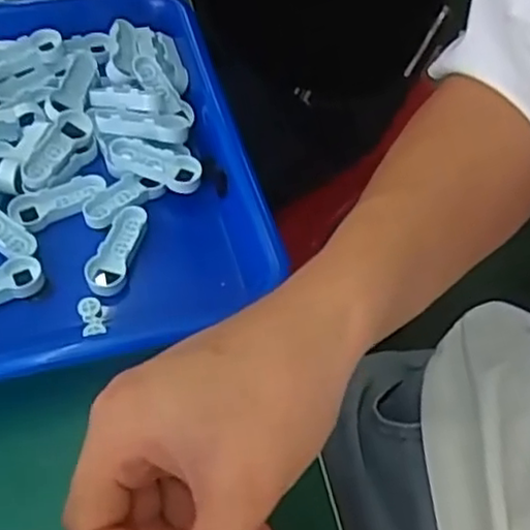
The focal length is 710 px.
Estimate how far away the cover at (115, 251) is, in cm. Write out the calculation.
Endpoints: (130, 206), (97, 295)
Actual span ~ 4.8 cm
Span in the image = sqrt((130 - 97)**2 + (295 - 206)**2) = 95 px
Distance = focal length * actual span / span in the image = 710 * 4.8 / 95 = 35.9 cm
